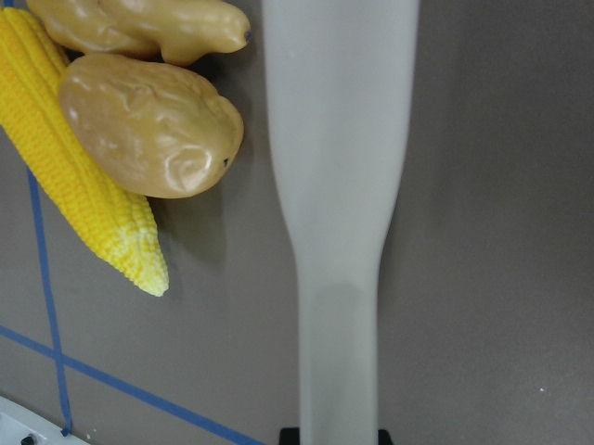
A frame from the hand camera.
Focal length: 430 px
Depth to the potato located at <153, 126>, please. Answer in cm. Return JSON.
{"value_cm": 18.6}
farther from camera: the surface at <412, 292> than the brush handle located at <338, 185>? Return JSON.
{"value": true}
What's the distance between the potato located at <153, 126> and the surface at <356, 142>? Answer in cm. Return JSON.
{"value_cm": 9.4}
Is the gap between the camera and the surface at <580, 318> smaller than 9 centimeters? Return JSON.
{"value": false}
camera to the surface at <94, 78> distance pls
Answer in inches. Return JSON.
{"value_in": 7.6}
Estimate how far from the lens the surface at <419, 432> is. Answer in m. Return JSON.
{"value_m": 0.220}
